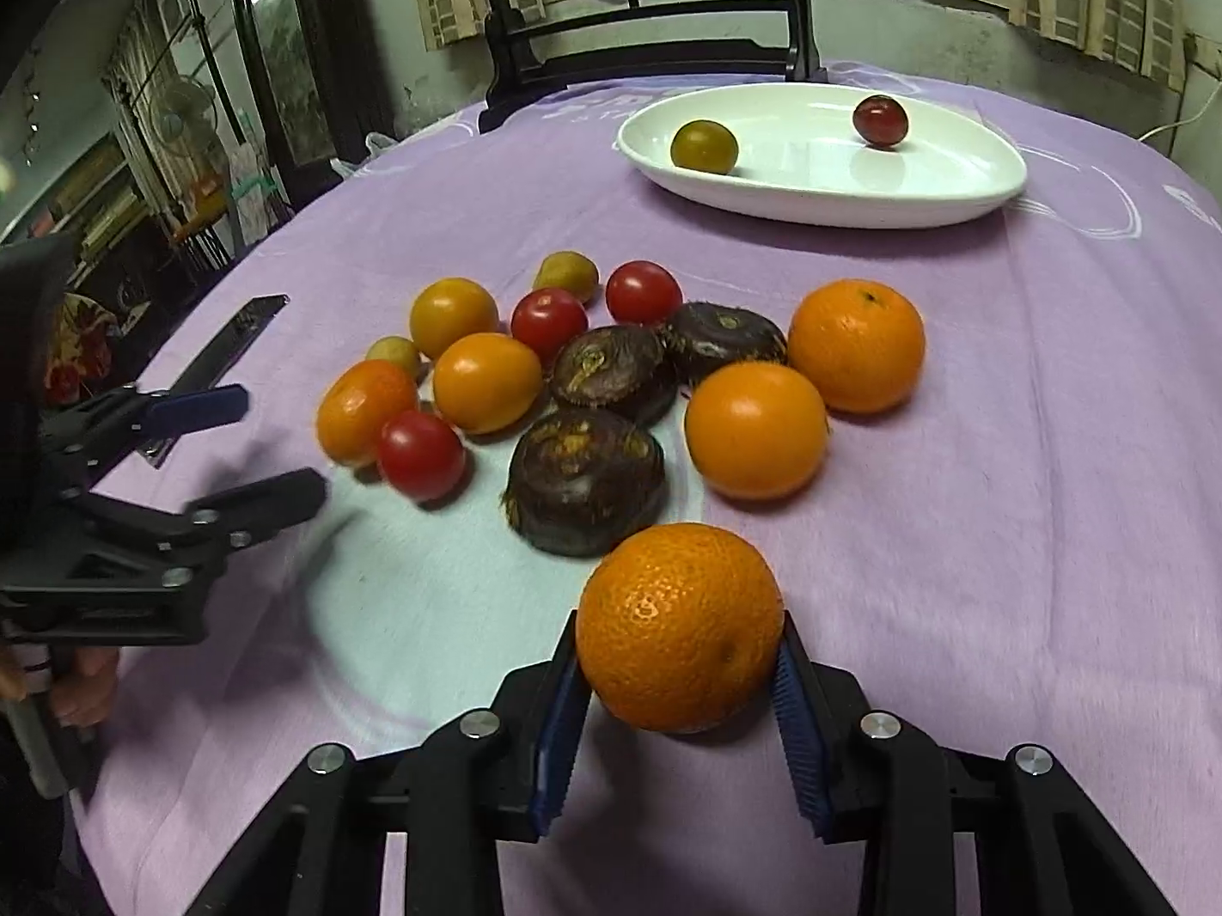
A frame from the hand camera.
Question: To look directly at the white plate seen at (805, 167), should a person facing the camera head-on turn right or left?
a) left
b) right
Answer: a) left

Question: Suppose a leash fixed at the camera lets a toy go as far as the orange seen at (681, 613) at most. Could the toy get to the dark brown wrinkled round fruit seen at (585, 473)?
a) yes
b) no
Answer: b) no

